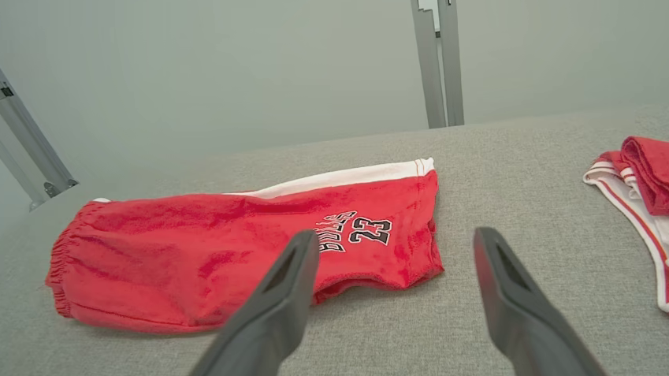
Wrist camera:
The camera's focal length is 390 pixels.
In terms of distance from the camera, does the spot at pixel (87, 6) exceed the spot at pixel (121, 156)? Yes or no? no
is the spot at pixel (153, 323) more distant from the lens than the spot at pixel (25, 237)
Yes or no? no
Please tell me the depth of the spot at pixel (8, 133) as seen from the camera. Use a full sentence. The picture puts the spot at pixel (8, 133) at a depth of 97.6 centimeters.
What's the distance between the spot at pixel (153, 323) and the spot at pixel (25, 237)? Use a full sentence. Measured in 3D, the distance from the spot at pixel (153, 323) to the spot at pixel (25, 237) is 34.6 centimeters.
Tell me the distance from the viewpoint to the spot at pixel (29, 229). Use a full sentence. The scene depth at the spot at pixel (29, 229) is 53.5 centimeters.
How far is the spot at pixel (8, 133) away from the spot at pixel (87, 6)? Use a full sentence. A straight line from the spot at pixel (8, 133) to the spot at pixel (87, 6) would be 36.8 centimeters long.
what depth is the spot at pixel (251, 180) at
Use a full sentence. The camera is separated from the spot at pixel (251, 180) by 47.2 centimeters.
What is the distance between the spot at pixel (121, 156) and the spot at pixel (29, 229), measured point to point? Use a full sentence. A string stretched from the spot at pixel (121, 156) to the spot at pixel (29, 229) would measure 55.4 centimeters.
